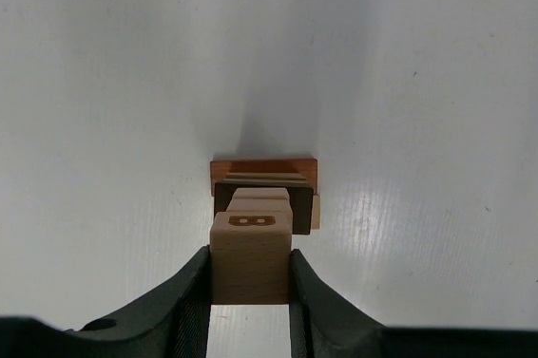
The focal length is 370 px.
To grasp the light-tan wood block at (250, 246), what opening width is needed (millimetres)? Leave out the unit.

28

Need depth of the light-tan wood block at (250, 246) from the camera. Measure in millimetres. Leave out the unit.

136

